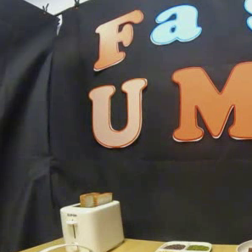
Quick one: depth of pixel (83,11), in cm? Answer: 138.7 cm.
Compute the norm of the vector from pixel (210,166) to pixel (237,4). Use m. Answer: 0.738 m.
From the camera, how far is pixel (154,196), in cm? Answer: 99.0 cm.
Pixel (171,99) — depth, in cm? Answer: 101.7 cm.
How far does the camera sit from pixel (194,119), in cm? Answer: 95.4 cm.
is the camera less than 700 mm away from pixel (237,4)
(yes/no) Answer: No.
